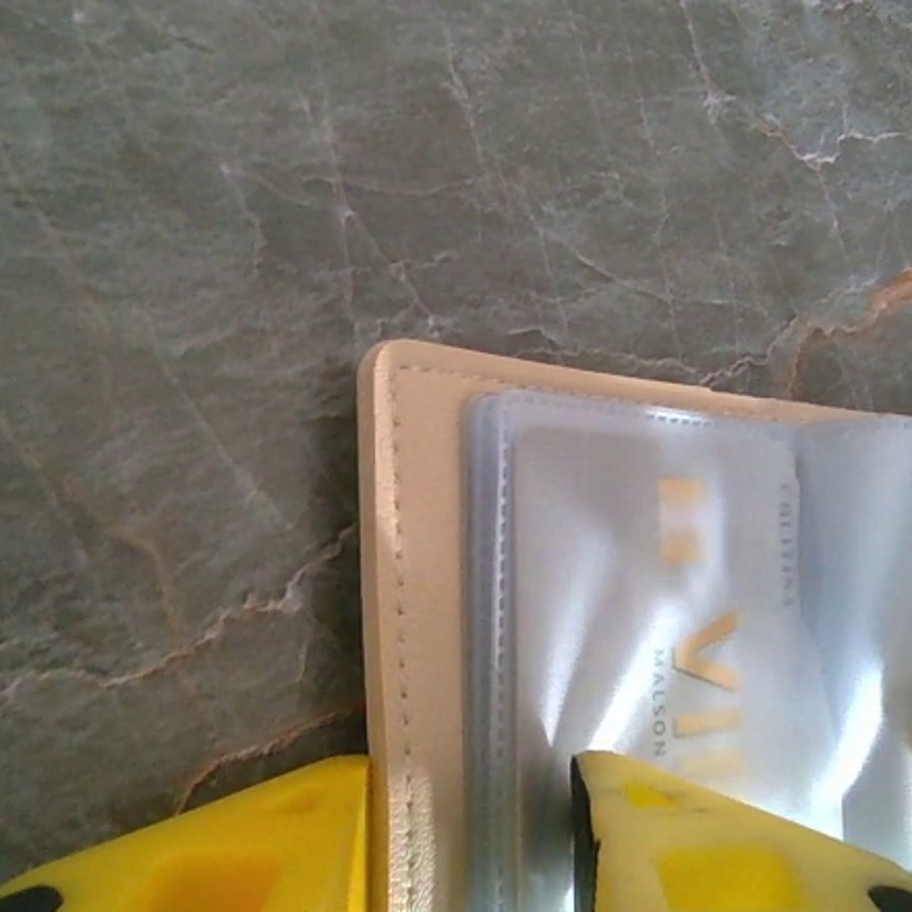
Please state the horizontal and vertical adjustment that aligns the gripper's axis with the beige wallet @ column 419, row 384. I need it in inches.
Move the gripper 0.3 in left and 1.7 in up.
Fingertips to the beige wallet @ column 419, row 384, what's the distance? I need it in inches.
My estimate: 1.9 in.
